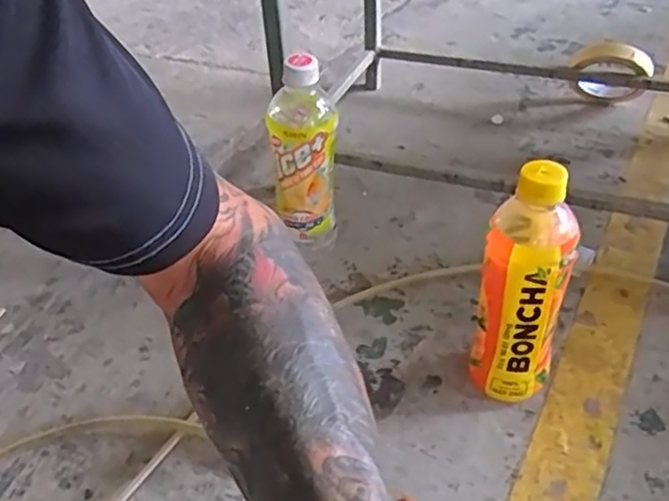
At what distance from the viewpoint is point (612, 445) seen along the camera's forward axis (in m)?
0.50

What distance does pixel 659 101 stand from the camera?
85.4 cm

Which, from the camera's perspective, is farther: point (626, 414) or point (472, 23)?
point (472, 23)

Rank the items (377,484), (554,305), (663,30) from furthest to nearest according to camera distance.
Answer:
(663,30) → (554,305) → (377,484)

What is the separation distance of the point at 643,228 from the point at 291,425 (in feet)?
1.84

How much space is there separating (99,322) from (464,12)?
0.85m

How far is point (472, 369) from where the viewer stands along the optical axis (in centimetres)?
54.1

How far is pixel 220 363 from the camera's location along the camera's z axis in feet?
0.92

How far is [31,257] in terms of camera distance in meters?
0.69

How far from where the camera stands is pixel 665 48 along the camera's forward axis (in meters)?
1.03

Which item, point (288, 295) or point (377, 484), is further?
point (288, 295)

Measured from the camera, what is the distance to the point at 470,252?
2.214 ft

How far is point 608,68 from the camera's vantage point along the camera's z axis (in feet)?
2.72

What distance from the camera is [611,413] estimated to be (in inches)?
20.50

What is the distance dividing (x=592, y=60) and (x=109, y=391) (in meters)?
0.69

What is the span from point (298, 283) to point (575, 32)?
88.9 centimetres

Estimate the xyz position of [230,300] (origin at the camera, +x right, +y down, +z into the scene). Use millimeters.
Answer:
(-45, 22, 282)

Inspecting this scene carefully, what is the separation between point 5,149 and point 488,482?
1.308 feet

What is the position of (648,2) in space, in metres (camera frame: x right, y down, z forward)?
(0.539, -0.425, 1.138)

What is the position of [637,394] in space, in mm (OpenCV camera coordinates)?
(249, 119, 533)

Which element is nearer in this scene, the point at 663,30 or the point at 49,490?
the point at 49,490

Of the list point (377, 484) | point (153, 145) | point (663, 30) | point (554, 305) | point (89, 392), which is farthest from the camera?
point (663, 30)

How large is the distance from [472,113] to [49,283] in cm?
56.5
